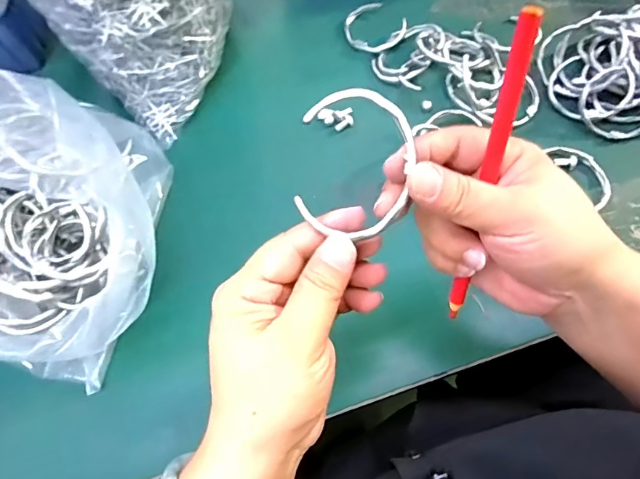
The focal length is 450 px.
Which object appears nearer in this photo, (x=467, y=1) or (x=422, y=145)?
(x=422, y=145)

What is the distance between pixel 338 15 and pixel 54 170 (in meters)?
0.32

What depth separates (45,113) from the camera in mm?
371

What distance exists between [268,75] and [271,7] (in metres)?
0.09

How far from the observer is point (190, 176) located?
1.394 feet

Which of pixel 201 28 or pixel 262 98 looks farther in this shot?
pixel 262 98

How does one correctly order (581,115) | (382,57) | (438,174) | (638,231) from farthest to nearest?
(382,57) → (581,115) → (638,231) → (438,174)

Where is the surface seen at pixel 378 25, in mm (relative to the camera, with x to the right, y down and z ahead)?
(62, -223, 473)

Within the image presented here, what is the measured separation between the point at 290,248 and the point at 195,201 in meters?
0.24

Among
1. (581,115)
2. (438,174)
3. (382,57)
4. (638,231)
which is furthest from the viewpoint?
(382,57)

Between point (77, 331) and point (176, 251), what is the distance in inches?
5.88

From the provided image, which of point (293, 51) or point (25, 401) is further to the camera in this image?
point (293, 51)

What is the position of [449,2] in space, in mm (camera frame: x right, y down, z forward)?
(139, -251, 477)

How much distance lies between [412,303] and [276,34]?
31.7 cm

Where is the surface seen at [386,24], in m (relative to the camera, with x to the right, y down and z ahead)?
(0.070, -0.224, 0.472)

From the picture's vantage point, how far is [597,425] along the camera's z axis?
0.659 feet

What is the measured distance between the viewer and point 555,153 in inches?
15.23

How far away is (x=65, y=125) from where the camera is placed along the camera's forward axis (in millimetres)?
369

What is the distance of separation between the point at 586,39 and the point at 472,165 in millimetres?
305

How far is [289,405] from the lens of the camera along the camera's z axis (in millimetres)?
189

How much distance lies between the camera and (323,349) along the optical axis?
19.9cm

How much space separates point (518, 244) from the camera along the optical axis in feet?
0.65

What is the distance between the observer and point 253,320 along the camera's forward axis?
202mm
